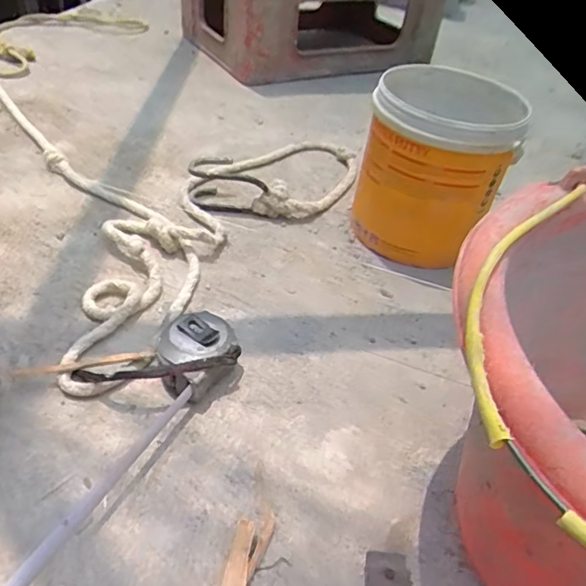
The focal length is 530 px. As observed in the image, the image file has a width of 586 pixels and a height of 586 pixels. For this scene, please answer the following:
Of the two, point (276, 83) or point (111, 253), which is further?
point (276, 83)

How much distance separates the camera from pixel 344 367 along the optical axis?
458 millimetres

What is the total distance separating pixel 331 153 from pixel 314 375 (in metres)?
0.400

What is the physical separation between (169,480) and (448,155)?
365 mm

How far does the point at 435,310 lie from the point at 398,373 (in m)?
0.097

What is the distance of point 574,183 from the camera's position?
310 millimetres

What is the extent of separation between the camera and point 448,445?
0.411 m

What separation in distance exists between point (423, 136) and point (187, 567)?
1.307 ft

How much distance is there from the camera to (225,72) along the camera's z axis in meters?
0.955

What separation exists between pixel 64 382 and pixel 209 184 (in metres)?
0.319

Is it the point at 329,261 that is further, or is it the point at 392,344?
the point at 329,261

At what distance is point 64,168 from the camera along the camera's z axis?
25.01 inches

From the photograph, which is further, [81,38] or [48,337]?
[81,38]

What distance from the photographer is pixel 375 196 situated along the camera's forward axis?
0.556 metres

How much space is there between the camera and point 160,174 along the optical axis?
26.23 inches

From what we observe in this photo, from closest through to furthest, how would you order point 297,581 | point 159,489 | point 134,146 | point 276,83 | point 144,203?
1. point 297,581
2. point 159,489
3. point 144,203
4. point 134,146
5. point 276,83

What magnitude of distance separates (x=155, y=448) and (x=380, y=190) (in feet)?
1.104

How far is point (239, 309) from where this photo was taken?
50.0 centimetres

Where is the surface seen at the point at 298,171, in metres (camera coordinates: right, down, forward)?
(0.008, -0.162, 0.700)

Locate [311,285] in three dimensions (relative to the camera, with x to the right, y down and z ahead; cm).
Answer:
(1.9, -0.8, 53.5)

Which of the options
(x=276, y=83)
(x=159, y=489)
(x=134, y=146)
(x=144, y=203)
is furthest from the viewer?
(x=276, y=83)

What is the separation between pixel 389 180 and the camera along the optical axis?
53.7 cm

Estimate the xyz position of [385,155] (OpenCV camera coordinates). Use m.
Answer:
(0.092, -0.136, 0.523)
